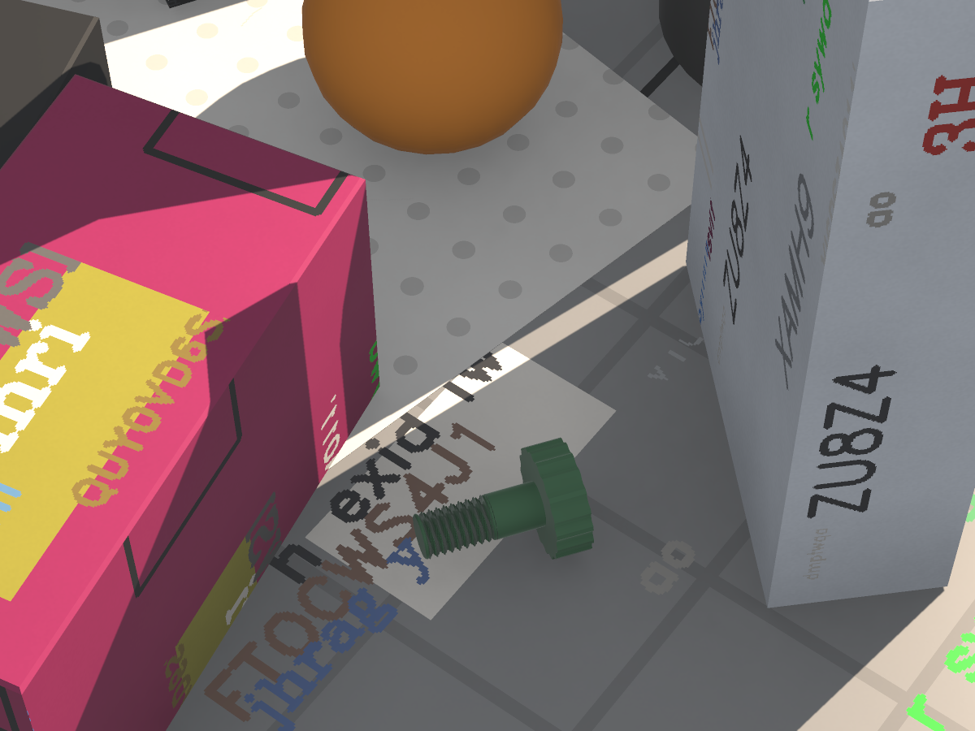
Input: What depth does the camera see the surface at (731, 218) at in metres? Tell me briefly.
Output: 0.493 metres from the camera.
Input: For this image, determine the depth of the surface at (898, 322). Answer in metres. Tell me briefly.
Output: The camera is 0.428 metres from the surface at (898, 322).
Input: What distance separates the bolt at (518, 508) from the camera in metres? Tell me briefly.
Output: The camera is 0.498 metres from the bolt at (518, 508).
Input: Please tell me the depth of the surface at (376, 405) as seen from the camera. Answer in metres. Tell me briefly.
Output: I'd estimate 0.533 metres.
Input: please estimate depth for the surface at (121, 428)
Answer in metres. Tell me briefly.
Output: Close to 0.444 metres.
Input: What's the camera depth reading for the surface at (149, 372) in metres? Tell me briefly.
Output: Its depth is about 0.451 metres.
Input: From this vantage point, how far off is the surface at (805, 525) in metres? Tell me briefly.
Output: Maybe 0.478 metres.
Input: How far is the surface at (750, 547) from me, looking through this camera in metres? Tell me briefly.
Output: It's about 0.511 metres away.
